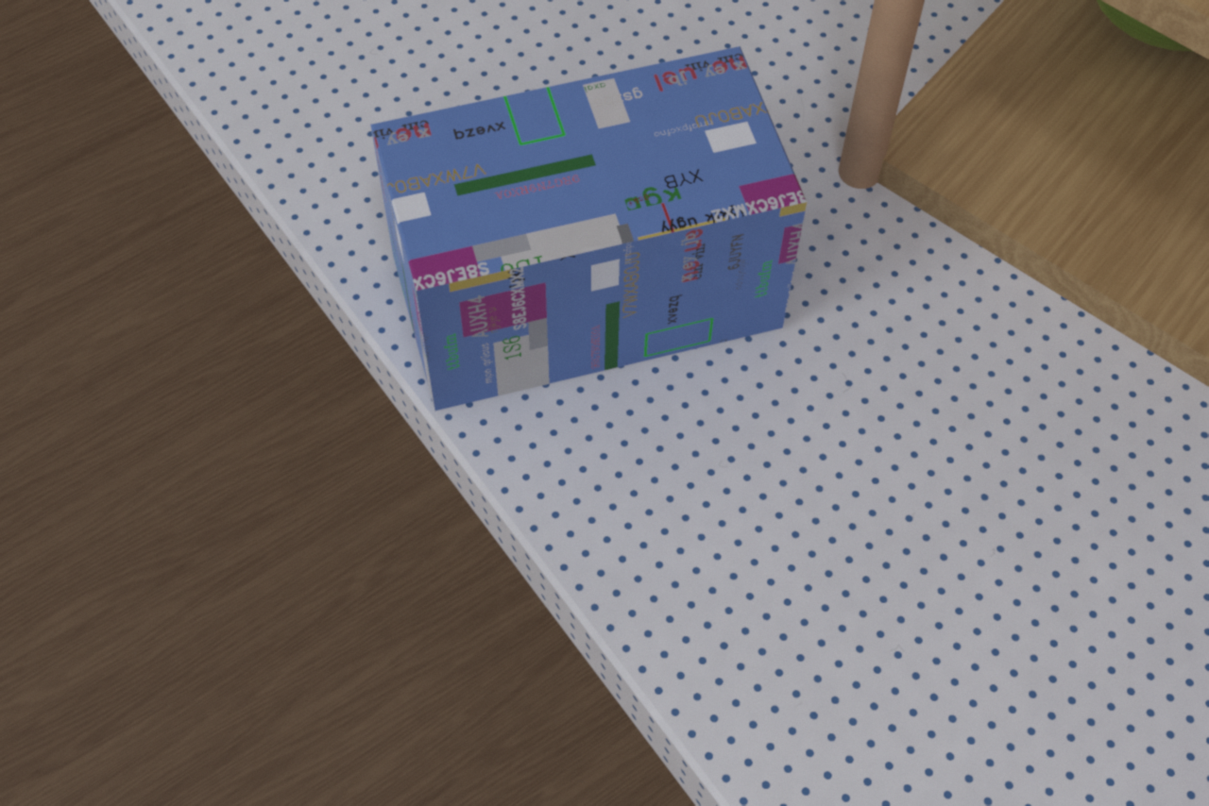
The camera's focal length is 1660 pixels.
> how far apart the surface at (103, 176) and the surface at (851, 150)
Roughly is fine. Tell me briefly.
Close to 134 cm.
> What depth does the camera see the box located at (589, 225) at? Roughly is fine. Tell me briefly.
51 cm from the camera.
> Quick one: depth of the surface at (1172, 88)? Roughly is fine. Tell me briefly.
Maybe 62 cm.
> How far are the box located at (589, 225) and the surface at (1172, 88) from each other? Roughly is fine. Answer in a sentence.
It comes to 25 cm.
> Next: depth of the surface at (103, 176) minus depth of the surface at (857, 48). Roughly is fine. Tell me briefly.
Estimated 113 cm.
> Looking at this photo, what's the depth of the surface at (1073, 274)? Roughly is fine. Answer in a sentence.
The camera is 58 cm from the surface at (1073, 274).
> Depth to the surface at (851, 150), please. Roughly is fine. Tell me briefly.
Estimated at 60 cm.
